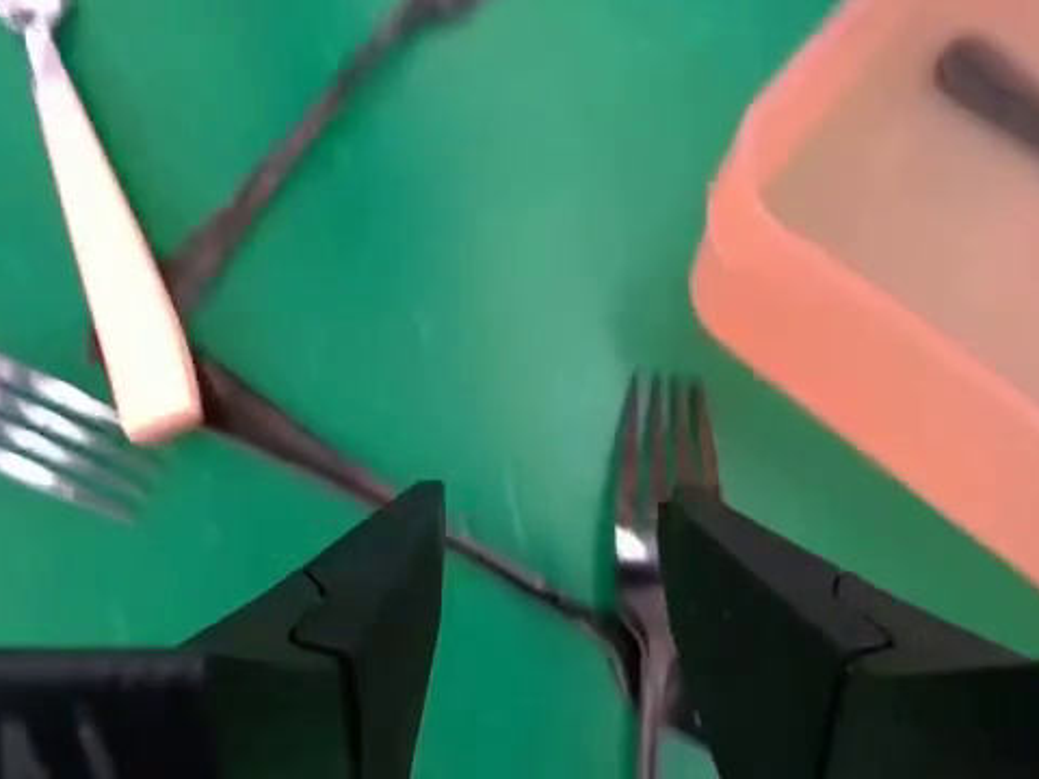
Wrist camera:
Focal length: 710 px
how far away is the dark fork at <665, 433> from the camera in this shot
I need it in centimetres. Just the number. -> 19.4
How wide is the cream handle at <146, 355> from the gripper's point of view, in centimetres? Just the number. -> 1.8
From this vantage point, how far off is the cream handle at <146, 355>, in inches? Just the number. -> 7.2
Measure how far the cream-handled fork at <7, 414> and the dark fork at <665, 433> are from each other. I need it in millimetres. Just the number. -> 181
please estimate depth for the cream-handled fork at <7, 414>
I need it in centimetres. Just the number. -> 19.2
